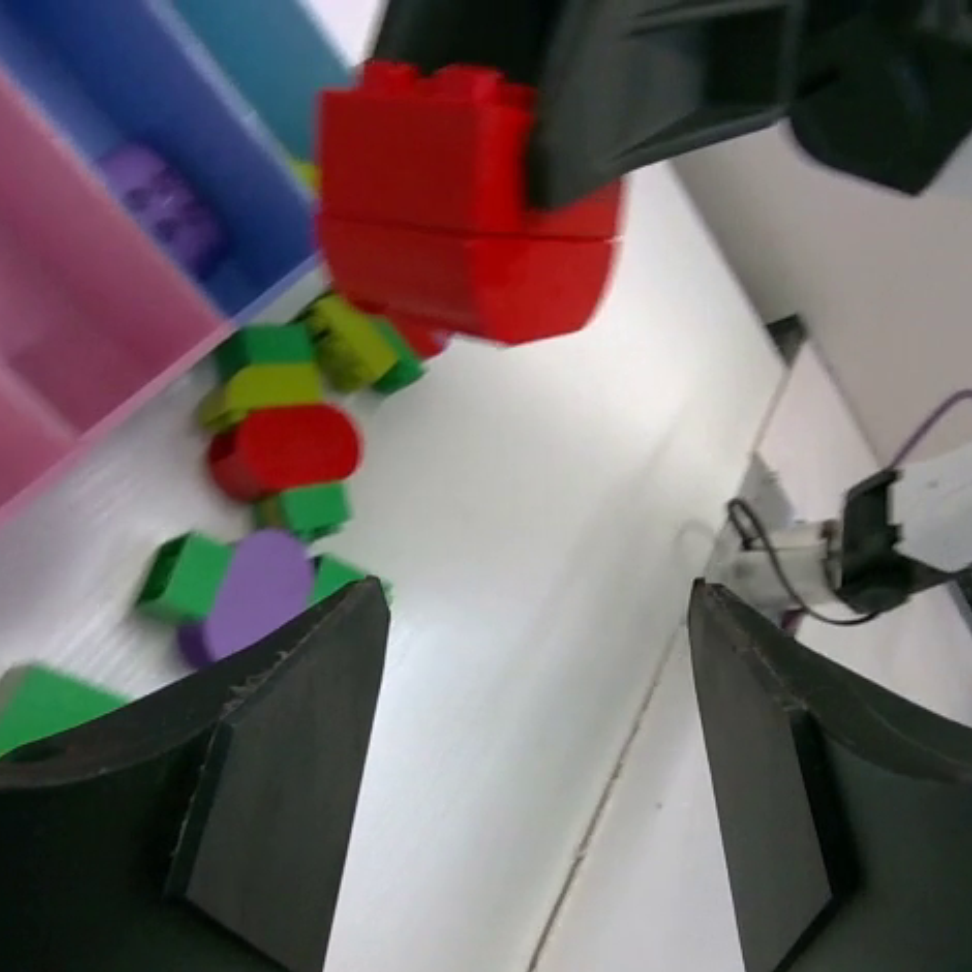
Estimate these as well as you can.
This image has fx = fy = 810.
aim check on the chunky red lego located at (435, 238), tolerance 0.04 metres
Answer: no
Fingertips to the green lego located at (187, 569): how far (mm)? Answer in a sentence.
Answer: The gap from the gripper tips to the green lego located at (187, 569) is around 225 millimetres.
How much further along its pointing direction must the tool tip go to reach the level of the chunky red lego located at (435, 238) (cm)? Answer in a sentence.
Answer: In the gripper's forward direction, the gap from the tips to the chunky red lego located at (435, 238) measures 3.2 centimetres.
